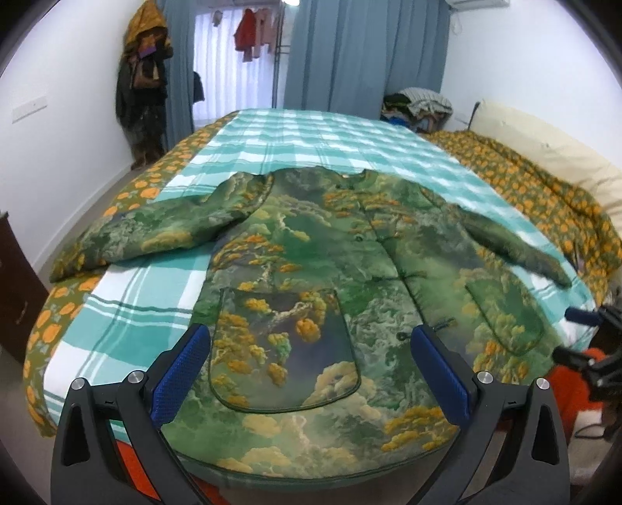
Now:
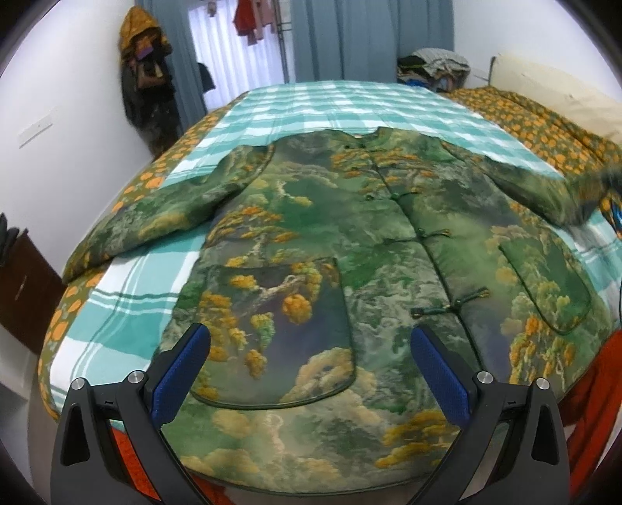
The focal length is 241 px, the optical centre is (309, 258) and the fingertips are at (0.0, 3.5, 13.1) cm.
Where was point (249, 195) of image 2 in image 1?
[253, 224]
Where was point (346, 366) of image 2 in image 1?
[352, 375]
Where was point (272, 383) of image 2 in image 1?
[294, 390]
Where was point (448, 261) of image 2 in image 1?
[425, 297]
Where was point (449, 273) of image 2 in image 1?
[425, 307]
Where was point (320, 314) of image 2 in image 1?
[327, 335]
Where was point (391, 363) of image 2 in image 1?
[386, 372]
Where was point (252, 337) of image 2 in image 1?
[271, 353]
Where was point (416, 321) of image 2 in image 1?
[402, 342]
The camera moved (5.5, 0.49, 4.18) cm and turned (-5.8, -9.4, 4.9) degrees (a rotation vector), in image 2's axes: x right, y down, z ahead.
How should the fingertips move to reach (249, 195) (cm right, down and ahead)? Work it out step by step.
Match in image 1: (253, 224)
Lens distortion: small
With the camera's turn undone = (253, 224) rotated by (5.8, 9.4, -4.9) degrees = (289, 203)
Parallax in x = 289 - 249 = 40 px
Pixels from centre = 289 - 309 = -20 px
Depth = (focal length * move right - pixels from centre * move ahead) / parallax = (241 * 5.5 - (-20) * 4.18) / 40 = (1325.5 - (-83.6)) / 40 = 1409.1 / 40 = 35.2 cm
Right of the camera: about -9.1 cm
Down from the camera: about -9.7 cm
From the fingertips = (right, down, depth) - fingertips = (-9.1, -9.7, 35.2) - (0.0, 3.5, 13.1) = (-9.1, -13.2, 22.1) cm
Would closing now pinch that exact spot? no
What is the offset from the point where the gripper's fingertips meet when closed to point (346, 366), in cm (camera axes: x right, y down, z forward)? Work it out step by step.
Match in image 1: (352, 375)
Lens distortion: large, but it mostly cancels out here
With the camera's turn undone = (352, 375) rotated by (5.8, 9.4, -4.9) degrees = (401, 345)
Parallax in x = 401 - 346 = 55 px
Pixels from centre = 401 - 309 = 92 px
Depth = (focal length * move right - pixels from centre * move ahead) / parallax = (241 * 5.5 - 92 * 4.18) / 55 = (1325.5 - 384.56) / 55 = 940.94 / 55 = 17.1 cm
Right of the camera: about 2.9 cm
Down from the camera: about 8.3 cm
From the fingertips = (right, down, depth) - fingertips = (2.9, 8.3, 17.1) - (0.0, 3.5, 13.1) = (2.9, 4.8, 4.0) cm
Would closing now pinch that exact spot? no
